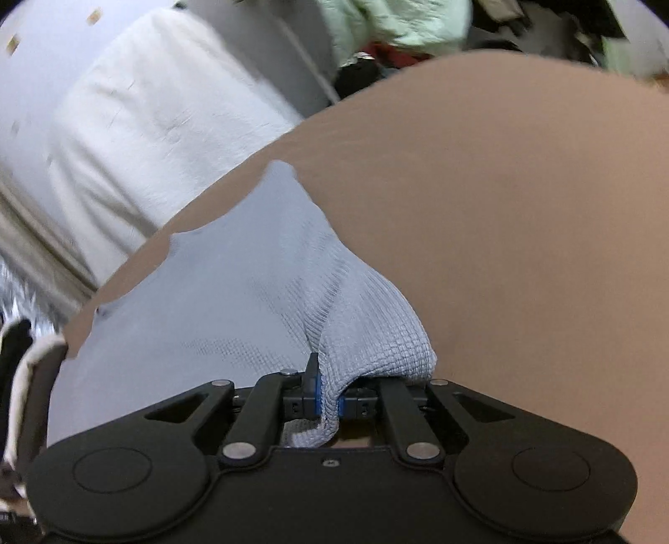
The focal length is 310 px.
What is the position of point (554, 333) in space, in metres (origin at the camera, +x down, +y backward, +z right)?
(0.018, -0.100, 0.090)

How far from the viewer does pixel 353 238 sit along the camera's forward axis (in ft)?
0.687

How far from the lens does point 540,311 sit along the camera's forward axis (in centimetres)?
11.0

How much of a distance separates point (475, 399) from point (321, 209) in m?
0.211

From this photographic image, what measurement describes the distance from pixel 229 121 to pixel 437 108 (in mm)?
586

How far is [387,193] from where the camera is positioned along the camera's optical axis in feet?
0.741

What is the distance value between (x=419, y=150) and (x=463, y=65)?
0.309 meters

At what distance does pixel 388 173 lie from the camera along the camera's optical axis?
24.6 centimetres

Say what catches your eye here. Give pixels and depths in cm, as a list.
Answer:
- table [522,229]: 14.0 cm

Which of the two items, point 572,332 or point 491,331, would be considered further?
point 491,331

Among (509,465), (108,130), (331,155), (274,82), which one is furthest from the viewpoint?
(274,82)

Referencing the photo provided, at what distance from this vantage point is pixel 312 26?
61.0 cm

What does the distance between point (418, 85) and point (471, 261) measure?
38.8cm

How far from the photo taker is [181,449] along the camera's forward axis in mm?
53

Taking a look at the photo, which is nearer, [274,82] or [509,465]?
[509,465]

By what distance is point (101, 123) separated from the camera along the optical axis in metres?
0.596

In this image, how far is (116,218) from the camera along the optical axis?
2.476 feet

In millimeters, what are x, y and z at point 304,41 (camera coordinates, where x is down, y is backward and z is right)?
(-698, -671, -74)
